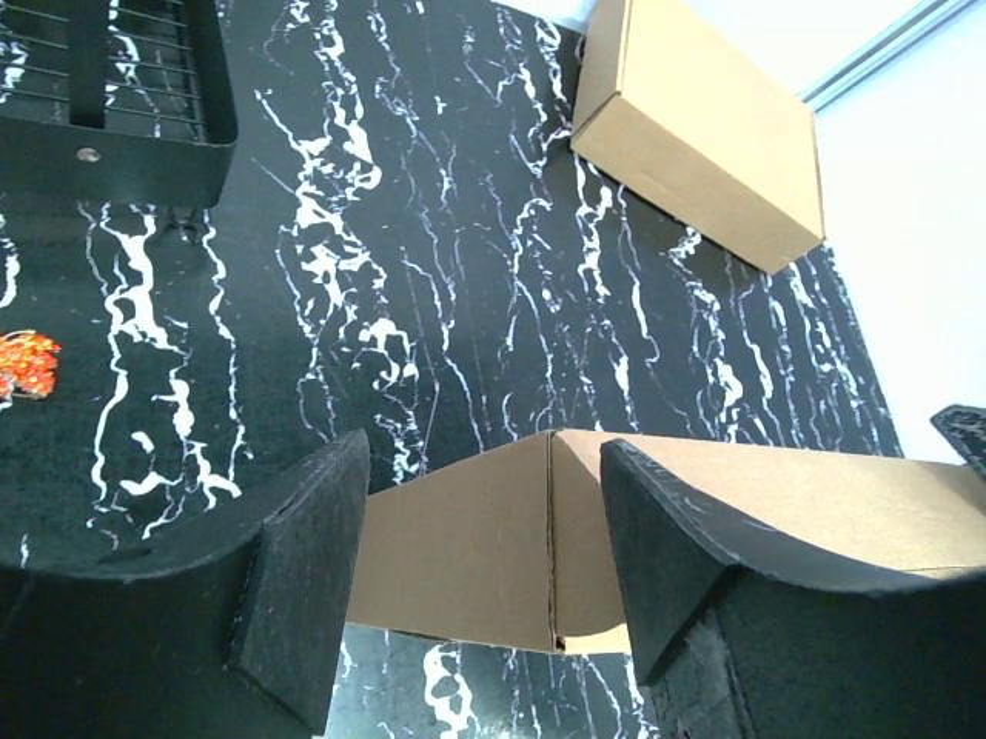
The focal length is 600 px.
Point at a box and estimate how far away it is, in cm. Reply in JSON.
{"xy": [683, 122], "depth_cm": 49.7}
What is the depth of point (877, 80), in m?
0.713
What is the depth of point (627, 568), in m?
0.115
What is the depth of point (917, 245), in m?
0.677
